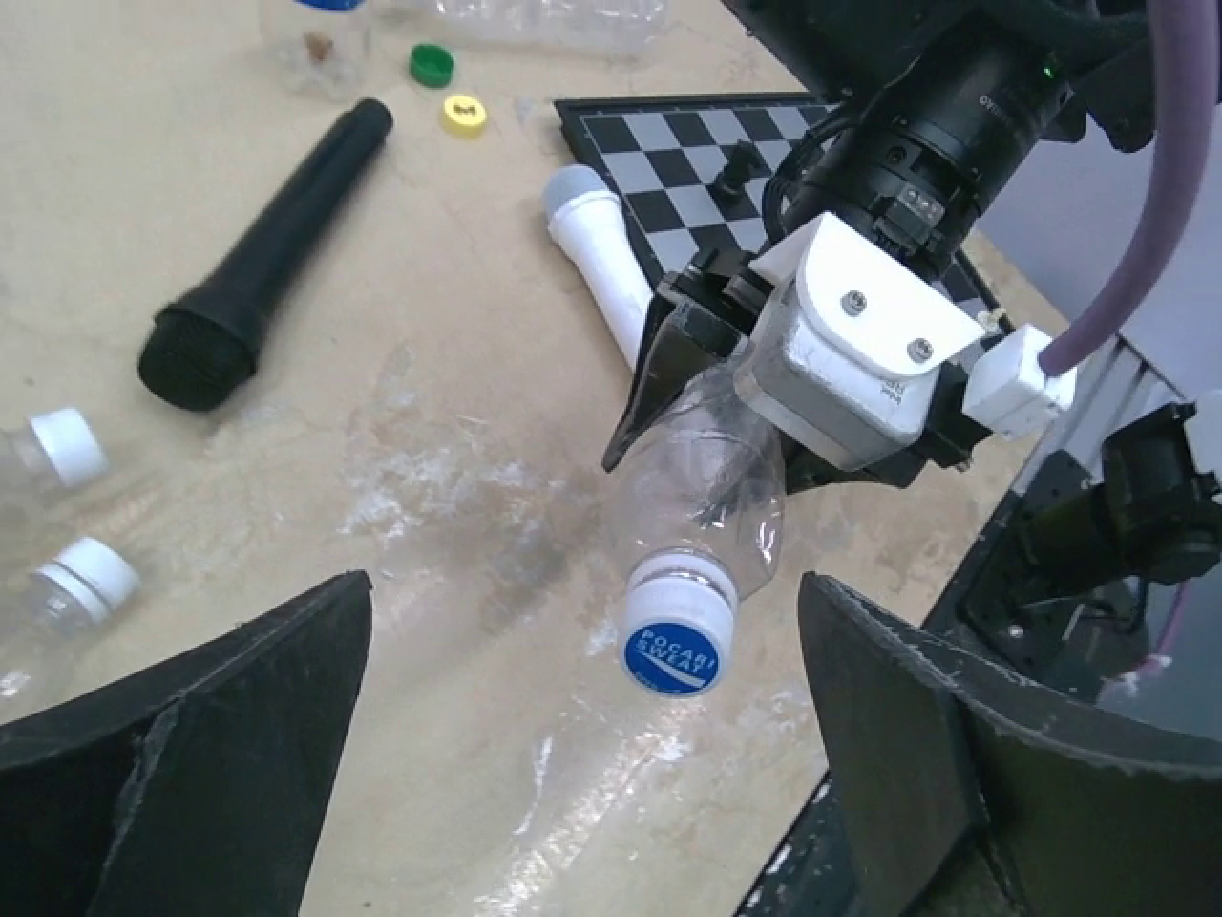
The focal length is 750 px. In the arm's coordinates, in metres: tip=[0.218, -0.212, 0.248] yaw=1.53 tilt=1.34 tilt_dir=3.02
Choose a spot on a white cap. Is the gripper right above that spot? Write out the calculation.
White cap: pixel (676, 639)
Spot straight below the gripper: (439, 742)
Offset right in the picture ≈ 0.036 m
Offset up in the picture ≈ 0.001 m
Picture right, in the arm's axes = (cos(yaw), sin(yaw)) = (cos(1.53), sin(1.53)) = (0.041, 0.999)
Picture up, in the arm's axes = (-sin(yaw), cos(yaw)) = (-0.999, 0.041)
Move = offset right × picture right + offset up × picture up = 0.036 × (0.041, 0.999) + 0.001 × (-0.999, 0.041) = (0.000, 0.036) m
Target = tip + move = (0.218, -0.212) + (0.000, 0.036) = (0.218, -0.176) m
Length of the move = √(0.000² + 0.036²) = 0.036 m
Lined up (within 0.02 m)? 0.036 ≥ 0.02, so no
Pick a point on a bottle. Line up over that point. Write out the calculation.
Bottle: pixel (697, 505)
Spot straight below the gripper: (439, 742)
Offset right in the picture ≈ 0.045 m
Offset up in the picture ≈ 0.043 m
Picture right, in the arm's axes = (cos(yaw), sin(yaw)) = (cos(1.53), sin(1.53)) = (0.041, 0.999)
Picture up, in the arm's axes = (-sin(yaw), cos(yaw)) = (-0.999, 0.041)
Move = offset right × picture right + offset up × picture up = 0.045 × (0.041, 0.999) + 0.043 × (-0.999, 0.041) = (-0.041, 0.047) m
Target = tip + move = (0.218, -0.212) + (-0.041, 0.047) = (0.177, -0.165) m
Length of the move = √((-0.041)² + 0.047²) = 0.062 m
Lined up before moving (within 0.02 m)? 0.062 ≥ 0.02, so no
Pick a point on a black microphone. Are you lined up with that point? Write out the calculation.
Black microphone: pixel (205, 342)
Spot straight below the gripper: (439, 742)
Offset right in the picture ≈ -0.130 m
Offset up in the picture ≈ 0.162 m
Picture right, in the arm's axes = (cos(yaw), sin(yaw)) = (cos(1.53), sin(1.53)) = (0.041, 0.999)
Picture up, in the arm's axes = (-sin(yaw), cos(yaw)) = (-0.999, 0.041)
Move = offset right × picture right + offset up × picture up = -0.130 × (0.041, 0.999) + 0.162 × (-0.999, 0.041) = (-0.167, -0.123) m
Target = tip + move = (0.218, -0.212) + (-0.167, -0.123) = (0.051, -0.335) m
Length of the move = √((-0.167)² + (-0.123)²) = 0.207 m
Lined up (within 0.02 m)? 0.207 ≥ 0.02, so no
